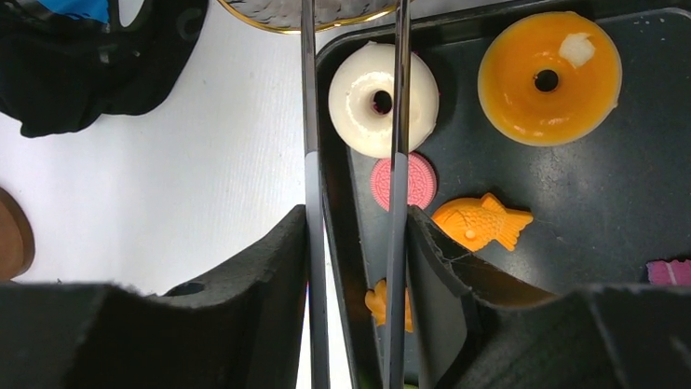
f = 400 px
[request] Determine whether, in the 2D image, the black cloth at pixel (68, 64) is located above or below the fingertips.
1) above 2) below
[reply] 1) above
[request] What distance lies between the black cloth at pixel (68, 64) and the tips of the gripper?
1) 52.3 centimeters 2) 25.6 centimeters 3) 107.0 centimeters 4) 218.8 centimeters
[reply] 2) 25.6 centimeters
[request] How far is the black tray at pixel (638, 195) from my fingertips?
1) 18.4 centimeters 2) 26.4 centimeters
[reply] 1) 18.4 centimeters
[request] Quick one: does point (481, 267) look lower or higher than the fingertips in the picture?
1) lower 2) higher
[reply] 1) lower
